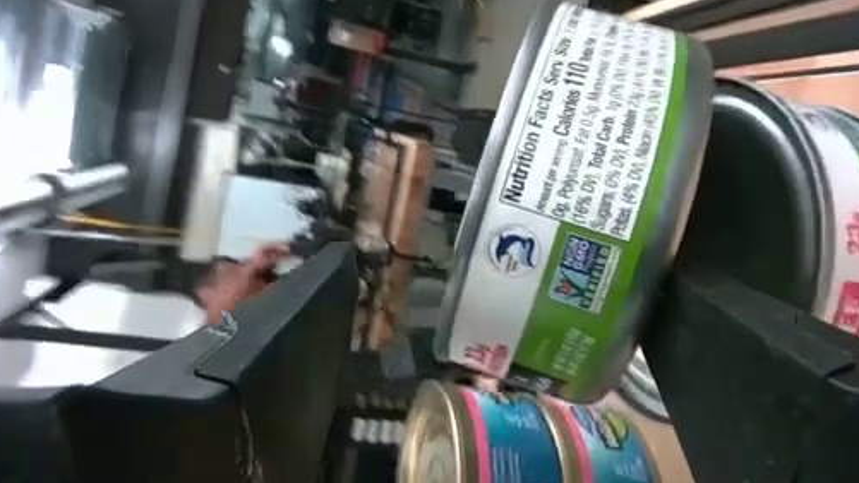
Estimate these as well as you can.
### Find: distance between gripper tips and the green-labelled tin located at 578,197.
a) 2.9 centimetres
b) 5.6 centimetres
a)

